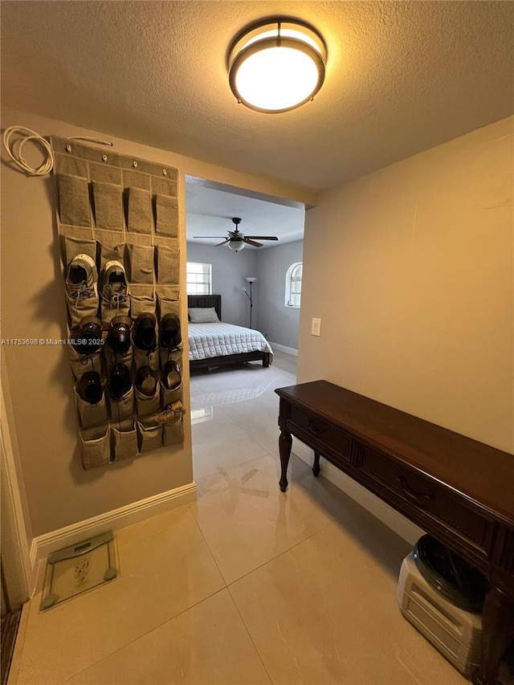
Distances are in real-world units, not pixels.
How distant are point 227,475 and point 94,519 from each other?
0.91 m

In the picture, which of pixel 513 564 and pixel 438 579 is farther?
pixel 438 579

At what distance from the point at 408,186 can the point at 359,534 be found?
6.64 ft

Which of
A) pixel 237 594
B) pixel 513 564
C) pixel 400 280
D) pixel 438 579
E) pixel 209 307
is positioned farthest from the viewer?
pixel 209 307

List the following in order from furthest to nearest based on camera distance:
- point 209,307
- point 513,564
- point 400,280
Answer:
point 209,307
point 400,280
point 513,564

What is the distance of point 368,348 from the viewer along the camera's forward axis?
5.76 ft

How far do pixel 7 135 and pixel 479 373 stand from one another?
7.53 ft

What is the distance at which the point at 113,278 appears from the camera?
1.34 meters

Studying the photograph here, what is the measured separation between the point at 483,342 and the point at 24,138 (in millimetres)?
2200

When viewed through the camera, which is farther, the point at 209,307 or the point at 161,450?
the point at 209,307

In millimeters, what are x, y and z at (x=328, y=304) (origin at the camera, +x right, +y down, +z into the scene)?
(529, -281, 2020)

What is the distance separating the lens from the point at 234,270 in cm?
692

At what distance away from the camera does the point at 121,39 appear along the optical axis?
2.60ft

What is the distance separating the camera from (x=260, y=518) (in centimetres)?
173

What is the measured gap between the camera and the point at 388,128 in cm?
120

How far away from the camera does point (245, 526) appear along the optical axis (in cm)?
166

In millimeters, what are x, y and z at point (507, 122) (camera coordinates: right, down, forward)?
(1032, -908, 1119)

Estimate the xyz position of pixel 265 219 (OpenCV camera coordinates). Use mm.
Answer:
(130, -1900, 4195)

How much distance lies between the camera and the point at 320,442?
1.58 metres

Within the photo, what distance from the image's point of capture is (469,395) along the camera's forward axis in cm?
130

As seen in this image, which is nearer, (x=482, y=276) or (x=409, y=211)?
(x=482, y=276)

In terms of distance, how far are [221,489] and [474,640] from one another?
1.44 m

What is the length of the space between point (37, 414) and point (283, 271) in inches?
218
